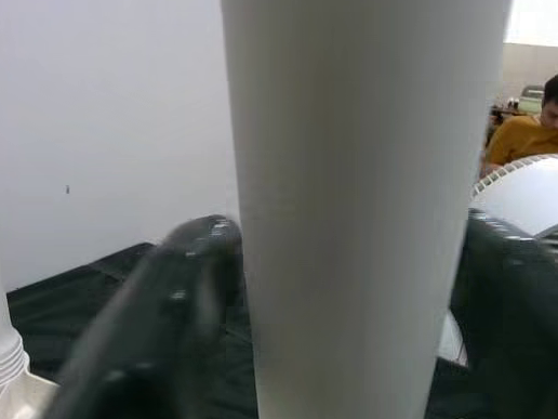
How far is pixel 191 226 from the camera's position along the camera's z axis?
0.278 ft

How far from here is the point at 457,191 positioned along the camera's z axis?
60mm

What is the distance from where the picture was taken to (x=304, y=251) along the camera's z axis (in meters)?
0.06

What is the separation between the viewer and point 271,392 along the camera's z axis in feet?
0.27

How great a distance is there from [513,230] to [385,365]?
0.03m

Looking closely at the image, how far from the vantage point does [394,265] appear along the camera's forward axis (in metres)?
0.06

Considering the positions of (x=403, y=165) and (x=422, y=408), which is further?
(x=422, y=408)

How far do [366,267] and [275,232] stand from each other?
0.01 m

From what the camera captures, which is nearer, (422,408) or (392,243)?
(392,243)

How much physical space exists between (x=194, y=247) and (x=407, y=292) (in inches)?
1.46

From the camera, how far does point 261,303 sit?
0.245 feet

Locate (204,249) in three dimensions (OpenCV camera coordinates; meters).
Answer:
(-0.013, 0.007, 0.079)

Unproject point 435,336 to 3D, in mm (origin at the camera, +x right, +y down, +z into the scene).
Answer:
(26, 21, 73)

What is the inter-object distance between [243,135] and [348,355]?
37mm

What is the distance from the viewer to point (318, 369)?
72mm

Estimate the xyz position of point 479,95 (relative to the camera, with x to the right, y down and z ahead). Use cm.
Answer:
(2.6, -1.5, 5.6)

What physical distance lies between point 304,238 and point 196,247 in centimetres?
2.5

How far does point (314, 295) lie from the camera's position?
0.07 metres

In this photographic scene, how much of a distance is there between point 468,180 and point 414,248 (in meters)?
0.01

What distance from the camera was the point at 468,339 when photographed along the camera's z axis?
0.07m

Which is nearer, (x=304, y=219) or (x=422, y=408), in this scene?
(x=304, y=219)
